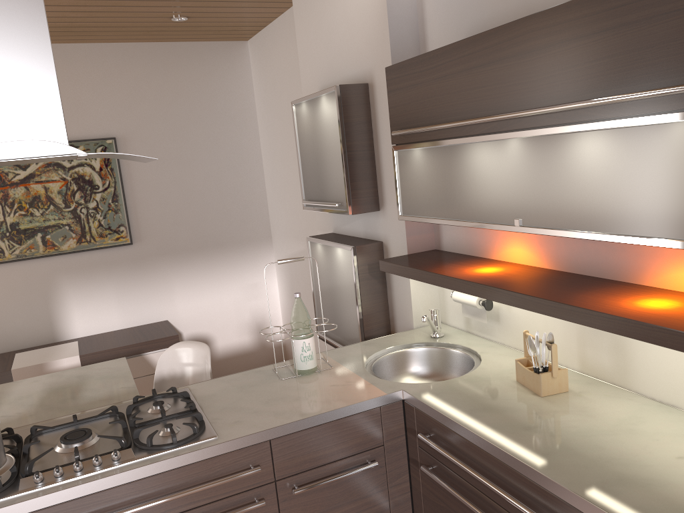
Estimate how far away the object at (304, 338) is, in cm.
230.3
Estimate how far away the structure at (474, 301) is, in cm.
245.5
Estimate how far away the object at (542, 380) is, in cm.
196.6
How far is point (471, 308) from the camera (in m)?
2.438
